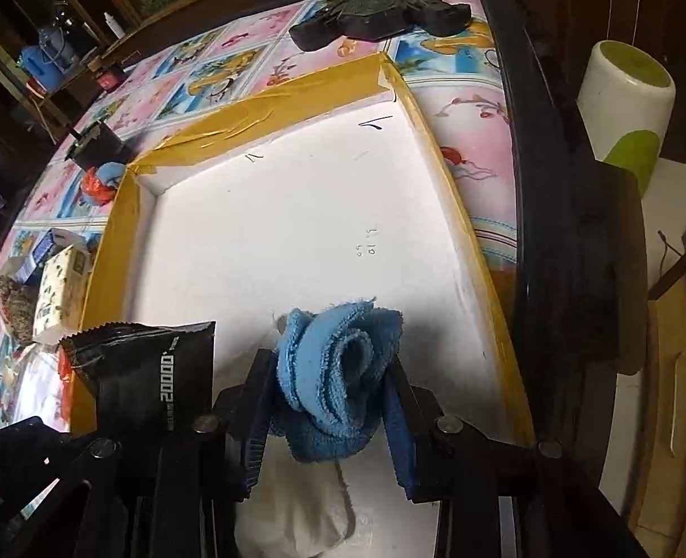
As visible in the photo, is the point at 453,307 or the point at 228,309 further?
the point at 228,309

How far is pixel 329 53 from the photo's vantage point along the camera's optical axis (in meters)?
0.308

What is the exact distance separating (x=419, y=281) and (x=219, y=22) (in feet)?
2.124

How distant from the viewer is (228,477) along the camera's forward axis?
2.59 inches

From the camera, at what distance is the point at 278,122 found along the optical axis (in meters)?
0.237

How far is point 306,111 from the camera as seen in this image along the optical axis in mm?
232

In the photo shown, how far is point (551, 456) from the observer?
0.066 metres

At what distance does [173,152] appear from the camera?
243mm

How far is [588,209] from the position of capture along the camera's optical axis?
163 millimetres

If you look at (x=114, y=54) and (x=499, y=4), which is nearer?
(x=499, y=4)

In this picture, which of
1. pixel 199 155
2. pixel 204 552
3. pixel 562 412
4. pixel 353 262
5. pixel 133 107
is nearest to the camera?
pixel 204 552

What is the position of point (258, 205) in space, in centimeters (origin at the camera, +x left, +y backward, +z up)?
(5.6, -22.2, 4.9)

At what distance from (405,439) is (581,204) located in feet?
0.565

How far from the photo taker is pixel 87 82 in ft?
3.818

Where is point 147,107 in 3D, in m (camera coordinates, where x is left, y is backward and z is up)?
(0.280, -0.397, 0.250)

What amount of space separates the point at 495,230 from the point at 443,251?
3.5 cm

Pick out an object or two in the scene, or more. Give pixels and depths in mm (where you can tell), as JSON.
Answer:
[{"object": "rolled blue cloth", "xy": [335, 361], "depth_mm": 98}, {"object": "white-green cylinder", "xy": [627, 96]}, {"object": "box floor", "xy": [307, 226], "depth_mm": 200}]

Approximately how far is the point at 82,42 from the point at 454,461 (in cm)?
209.4
